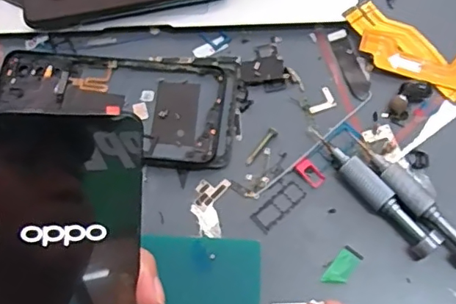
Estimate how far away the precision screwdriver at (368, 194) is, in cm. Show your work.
Opposite edges: (308, 128), (432, 252)
True size across the line of sight ≈ 11.0 cm
Apparent size = sqrt((432 - 308)^2 + (252 - 128)^2) = 175 px
Focal length ≈ 540 px
Depth = focal length * true size / apparent size = 540 * 11.0 / 175 = 33.9 cm
